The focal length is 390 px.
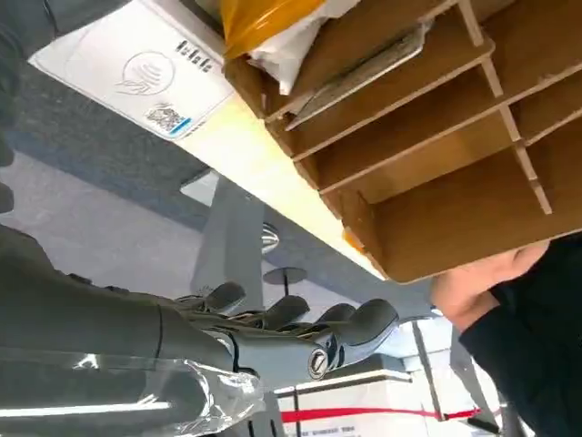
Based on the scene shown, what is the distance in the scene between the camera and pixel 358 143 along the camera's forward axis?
0.218 metres

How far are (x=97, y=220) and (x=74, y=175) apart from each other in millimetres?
349

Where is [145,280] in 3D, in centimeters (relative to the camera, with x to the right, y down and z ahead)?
(-91.1, 38.9, 241.4)

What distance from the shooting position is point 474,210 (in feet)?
0.786

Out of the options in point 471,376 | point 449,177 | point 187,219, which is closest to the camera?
point 449,177

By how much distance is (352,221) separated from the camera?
0.242 metres

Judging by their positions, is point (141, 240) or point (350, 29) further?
point (141, 240)

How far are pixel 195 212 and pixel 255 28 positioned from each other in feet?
5.553

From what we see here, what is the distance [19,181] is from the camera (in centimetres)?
148.2

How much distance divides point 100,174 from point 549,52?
1.587 m

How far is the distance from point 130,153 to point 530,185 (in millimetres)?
1428

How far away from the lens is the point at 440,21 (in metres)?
0.181

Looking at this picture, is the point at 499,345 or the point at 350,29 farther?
the point at 499,345

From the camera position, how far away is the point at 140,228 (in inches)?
74.31

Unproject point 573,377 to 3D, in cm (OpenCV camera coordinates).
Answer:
(47.1, 26.6, 66.8)

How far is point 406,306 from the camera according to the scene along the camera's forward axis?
3520mm

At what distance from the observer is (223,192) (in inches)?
59.09
